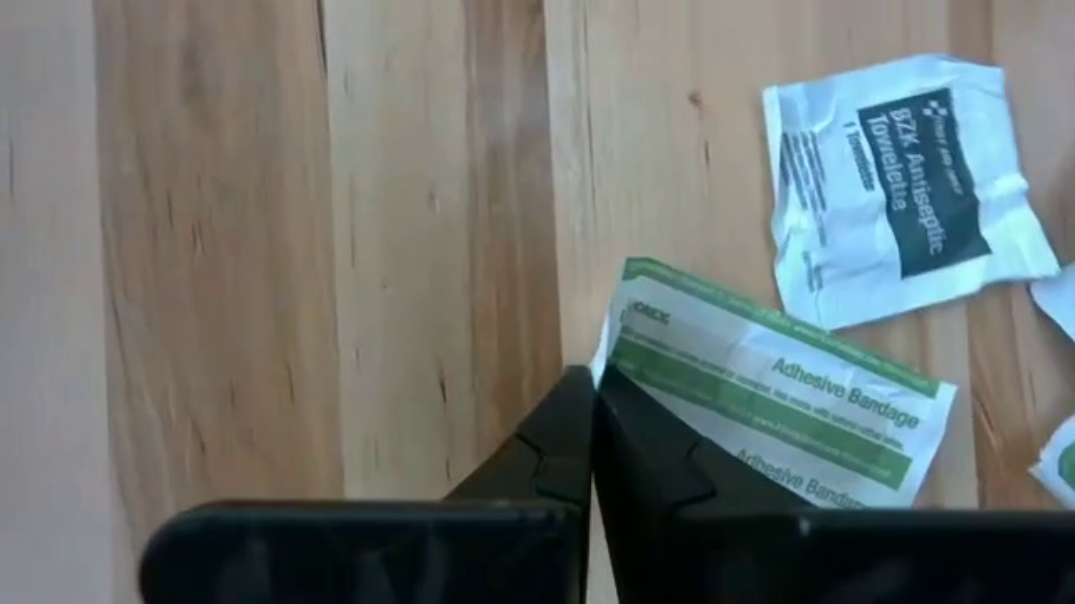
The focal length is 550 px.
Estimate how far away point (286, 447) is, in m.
0.097
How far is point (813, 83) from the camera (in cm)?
10.6
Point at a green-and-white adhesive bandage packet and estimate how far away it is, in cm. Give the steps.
Pixel: (823, 411)
Opposite edges: (605, 325), (930, 464)
Size in the image = sqrt((930 - 605)^2 + (464 - 325)^2) = 353 px
Actual size ≈ 7.1 cm
Depth = focal length * actual size / size in the image = 550 * 7.1 / 353 = 11.1 cm
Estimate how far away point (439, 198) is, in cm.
10.0
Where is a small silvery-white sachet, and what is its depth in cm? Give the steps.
Pixel: (904, 220)
Opposite edges: (865, 70), (925, 304)
Size in the image = sqrt((925 - 865)^2 + (304 - 70)^2) = 242 px
Actual size ≈ 4.8 cm
Depth = focal length * actual size / size in the image = 550 * 4.8 / 242 = 10.9 cm
